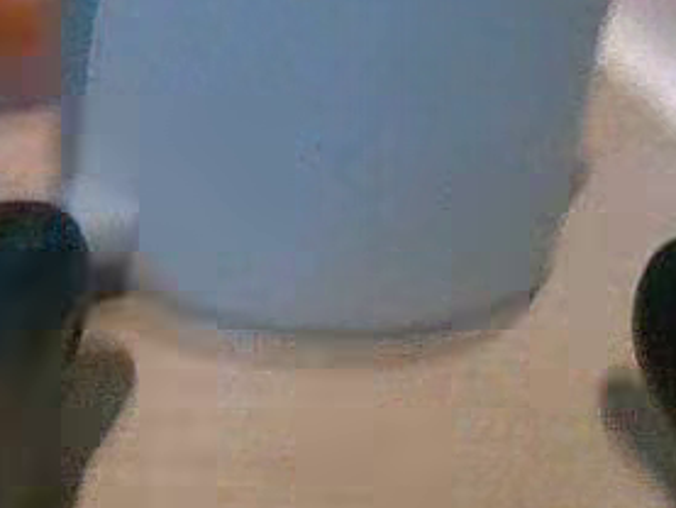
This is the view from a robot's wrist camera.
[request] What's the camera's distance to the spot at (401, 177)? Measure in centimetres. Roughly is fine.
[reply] roughly 11 centimetres
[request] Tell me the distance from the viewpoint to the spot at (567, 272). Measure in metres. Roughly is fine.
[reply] roughly 0.15 metres
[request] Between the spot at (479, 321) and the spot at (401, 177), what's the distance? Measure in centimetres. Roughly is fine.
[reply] roughly 3 centimetres
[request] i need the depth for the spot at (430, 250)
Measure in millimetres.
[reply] roughly 121 millimetres
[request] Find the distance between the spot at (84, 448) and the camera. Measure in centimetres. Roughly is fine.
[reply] roughly 11 centimetres
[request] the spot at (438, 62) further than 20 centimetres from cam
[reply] no
